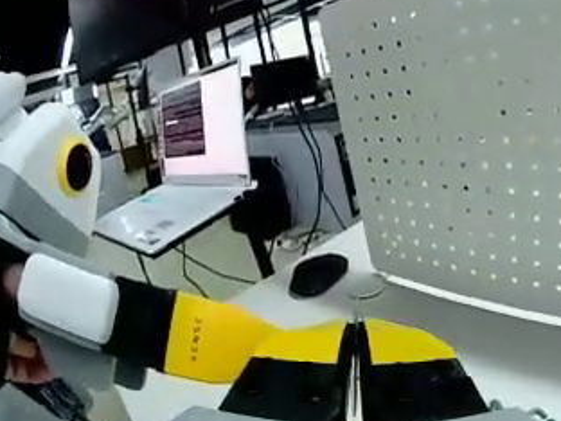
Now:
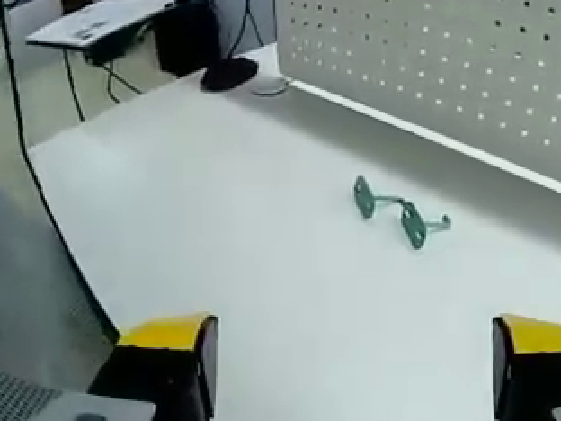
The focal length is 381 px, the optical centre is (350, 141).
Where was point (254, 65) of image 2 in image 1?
[343, 261]
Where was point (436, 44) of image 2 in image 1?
[547, 232]
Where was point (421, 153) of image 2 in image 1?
[547, 346]
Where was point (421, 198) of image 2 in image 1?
[555, 401]
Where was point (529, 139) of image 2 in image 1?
out of view
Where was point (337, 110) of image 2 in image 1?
[446, 308]
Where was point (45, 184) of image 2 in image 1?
[133, 411]
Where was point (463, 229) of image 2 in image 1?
out of view
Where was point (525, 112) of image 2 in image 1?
out of view
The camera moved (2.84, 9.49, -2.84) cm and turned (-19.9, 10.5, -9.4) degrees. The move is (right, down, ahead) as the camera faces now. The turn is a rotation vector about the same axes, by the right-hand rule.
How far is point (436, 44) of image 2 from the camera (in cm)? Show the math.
In image 1: (547, 232)
Lens distortion: too large to triangulate
Depth by eye ≈ 38.8 cm
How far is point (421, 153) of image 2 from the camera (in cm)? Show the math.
In image 1: (547, 346)
Lens distortion: too large to triangulate
Depth by eye ≈ 41.7 cm
